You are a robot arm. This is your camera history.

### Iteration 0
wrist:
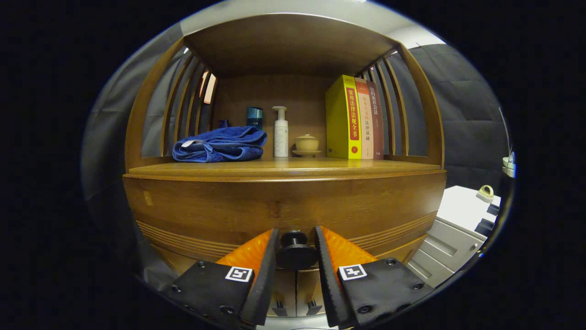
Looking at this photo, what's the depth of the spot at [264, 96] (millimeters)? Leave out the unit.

498

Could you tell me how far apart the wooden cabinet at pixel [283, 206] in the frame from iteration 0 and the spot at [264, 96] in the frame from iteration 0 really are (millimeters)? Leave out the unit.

515


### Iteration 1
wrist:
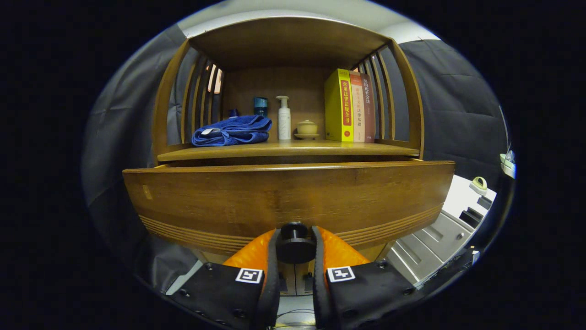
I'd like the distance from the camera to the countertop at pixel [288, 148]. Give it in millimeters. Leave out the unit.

236

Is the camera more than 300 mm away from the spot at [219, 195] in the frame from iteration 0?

No.


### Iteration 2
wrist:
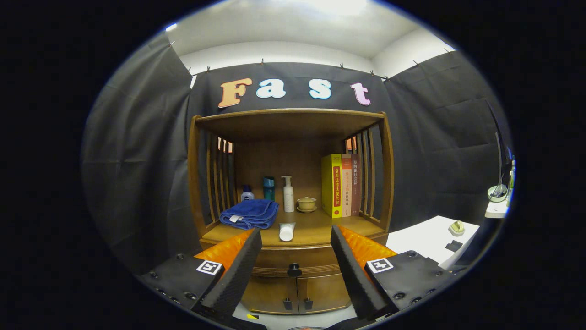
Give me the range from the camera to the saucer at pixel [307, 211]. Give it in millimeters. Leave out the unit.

659

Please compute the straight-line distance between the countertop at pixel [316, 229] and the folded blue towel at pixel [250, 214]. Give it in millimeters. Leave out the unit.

233

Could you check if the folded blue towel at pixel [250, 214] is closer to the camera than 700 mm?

Yes.

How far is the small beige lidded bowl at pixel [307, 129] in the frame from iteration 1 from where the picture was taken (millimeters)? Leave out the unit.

505

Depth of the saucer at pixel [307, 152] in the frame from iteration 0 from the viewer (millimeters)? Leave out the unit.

464

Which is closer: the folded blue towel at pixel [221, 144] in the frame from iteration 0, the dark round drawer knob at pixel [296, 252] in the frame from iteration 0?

dark round drawer knob

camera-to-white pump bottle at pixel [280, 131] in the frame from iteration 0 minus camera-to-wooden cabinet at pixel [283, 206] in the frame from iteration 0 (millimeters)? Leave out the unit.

326

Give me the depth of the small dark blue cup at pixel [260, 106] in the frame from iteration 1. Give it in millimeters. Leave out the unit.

500

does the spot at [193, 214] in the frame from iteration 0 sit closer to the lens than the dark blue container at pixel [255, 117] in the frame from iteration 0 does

Yes.

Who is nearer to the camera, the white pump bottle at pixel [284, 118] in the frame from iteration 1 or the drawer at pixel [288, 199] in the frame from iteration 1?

drawer

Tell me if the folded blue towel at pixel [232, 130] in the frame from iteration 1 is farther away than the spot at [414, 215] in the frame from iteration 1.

Yes.

